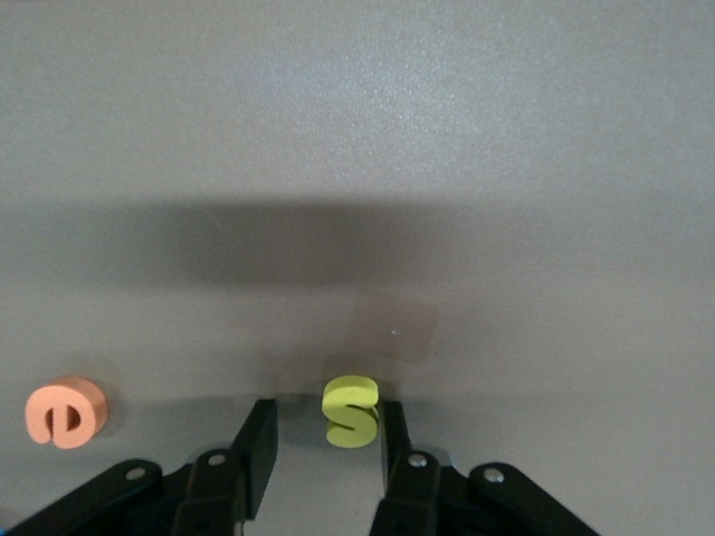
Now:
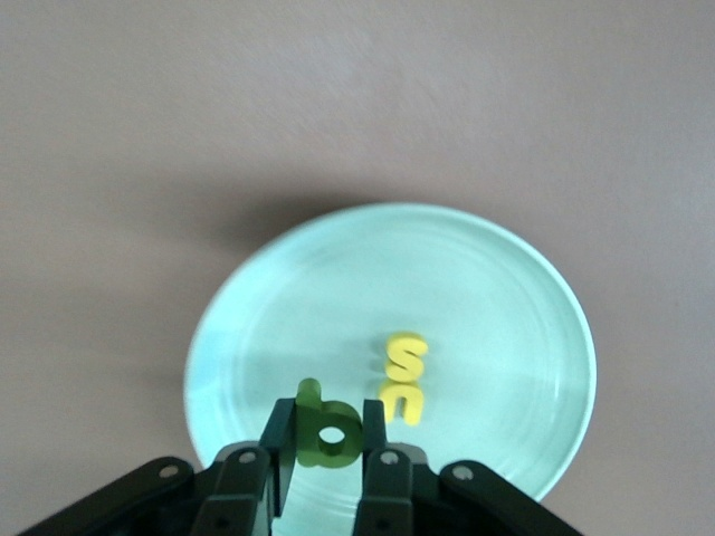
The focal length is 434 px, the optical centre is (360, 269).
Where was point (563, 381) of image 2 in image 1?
out of view
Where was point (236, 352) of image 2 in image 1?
out of view
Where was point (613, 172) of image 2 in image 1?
out of view
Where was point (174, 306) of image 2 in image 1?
out of view
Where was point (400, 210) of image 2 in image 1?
out of view
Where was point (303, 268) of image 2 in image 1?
out of view
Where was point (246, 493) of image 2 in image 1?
on the gripper
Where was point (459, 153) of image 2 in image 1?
out of view
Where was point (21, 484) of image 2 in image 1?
out of view
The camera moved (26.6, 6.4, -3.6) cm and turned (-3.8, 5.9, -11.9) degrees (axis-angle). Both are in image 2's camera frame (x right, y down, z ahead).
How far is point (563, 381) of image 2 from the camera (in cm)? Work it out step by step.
In image 1: out of view, so can't triangulate
Estimated depth: about 22.2 cm
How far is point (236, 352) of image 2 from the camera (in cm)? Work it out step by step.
In image 1: out of view, so can't triangulate
Estimated depth: about 21.1 cm
